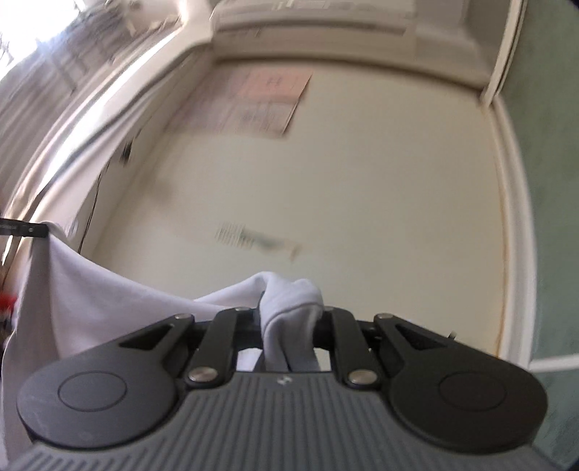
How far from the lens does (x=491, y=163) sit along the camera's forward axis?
595 mm

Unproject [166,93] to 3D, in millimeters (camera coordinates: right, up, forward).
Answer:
(-397, 462, 722)

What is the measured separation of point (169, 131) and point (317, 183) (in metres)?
0.530

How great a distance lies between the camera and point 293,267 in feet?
1.847

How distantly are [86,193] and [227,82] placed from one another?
594 mm

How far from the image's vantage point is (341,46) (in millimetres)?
745

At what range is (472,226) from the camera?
21.17 inches

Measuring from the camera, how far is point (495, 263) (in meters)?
0.495

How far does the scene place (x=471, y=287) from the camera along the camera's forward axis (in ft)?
1.595

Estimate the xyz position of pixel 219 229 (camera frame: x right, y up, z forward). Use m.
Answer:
(-0.163, 0.015, 0.620)

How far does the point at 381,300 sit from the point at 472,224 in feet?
0.987

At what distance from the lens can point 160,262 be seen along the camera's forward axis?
61.1cm

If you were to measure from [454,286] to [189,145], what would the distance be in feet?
2.612

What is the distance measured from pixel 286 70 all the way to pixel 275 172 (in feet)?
1.454

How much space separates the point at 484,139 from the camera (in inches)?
24.74

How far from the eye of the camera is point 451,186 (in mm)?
584

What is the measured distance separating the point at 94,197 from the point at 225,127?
0.433 meters

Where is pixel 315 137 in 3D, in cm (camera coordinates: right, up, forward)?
(7.0, 26.3, 68.5)
